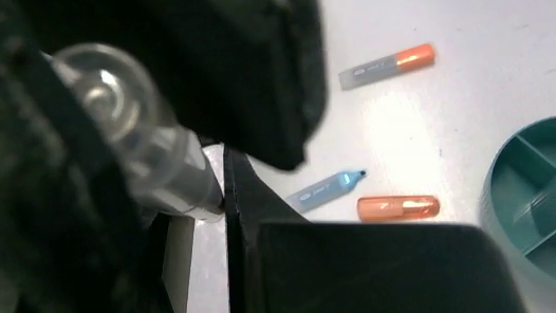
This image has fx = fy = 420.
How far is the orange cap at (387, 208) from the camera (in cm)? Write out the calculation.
Physical size ≈ 8.4 cm
Opposite edges: (357, 208), (439, 208)
Apparent size = 439 − 357 = 82 px
Depth = focal length × physical size / apparent size = 420 × 8.4 / 82 = 43.0 cm
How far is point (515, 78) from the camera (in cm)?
46.8
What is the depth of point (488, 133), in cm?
45.6
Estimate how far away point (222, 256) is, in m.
0.514
